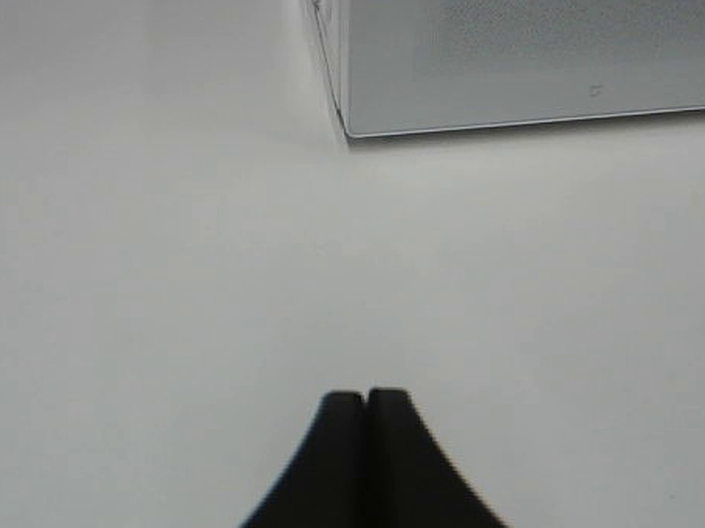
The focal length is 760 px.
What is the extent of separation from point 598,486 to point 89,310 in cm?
29.6

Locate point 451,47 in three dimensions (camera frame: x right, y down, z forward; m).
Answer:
(0.063, -0.138, 0.484)

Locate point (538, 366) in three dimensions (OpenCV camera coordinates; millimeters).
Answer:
(104, 57, 429)

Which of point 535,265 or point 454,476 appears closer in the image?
point 454,476

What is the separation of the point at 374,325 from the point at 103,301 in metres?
0.160

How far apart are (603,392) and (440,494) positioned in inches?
14.09

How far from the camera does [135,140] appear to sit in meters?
0.547

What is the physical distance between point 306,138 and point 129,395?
0.228m

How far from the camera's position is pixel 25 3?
656mm

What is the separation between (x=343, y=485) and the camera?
88 mm

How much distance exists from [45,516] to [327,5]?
14.09 inches

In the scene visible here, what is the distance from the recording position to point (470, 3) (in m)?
0.462

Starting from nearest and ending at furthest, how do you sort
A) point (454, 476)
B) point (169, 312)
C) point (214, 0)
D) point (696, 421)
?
point (454, 476) → point (696, 421) → point (169, 312) → point (214, 0)

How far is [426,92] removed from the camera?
20.05 inches

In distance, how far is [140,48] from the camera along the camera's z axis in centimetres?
61.7

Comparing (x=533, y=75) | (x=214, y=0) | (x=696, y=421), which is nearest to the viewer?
(x=696, y=421)

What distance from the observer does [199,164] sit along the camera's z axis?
531 millimetres

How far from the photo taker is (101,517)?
37.1 centimetres

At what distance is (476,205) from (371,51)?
12.2 cm

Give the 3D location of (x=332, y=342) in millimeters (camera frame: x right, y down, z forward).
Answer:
(-11, 45, 437)

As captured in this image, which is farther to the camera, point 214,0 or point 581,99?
point 214,0

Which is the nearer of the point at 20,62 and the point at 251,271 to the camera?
the point at 251,271

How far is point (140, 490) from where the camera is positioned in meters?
0.380
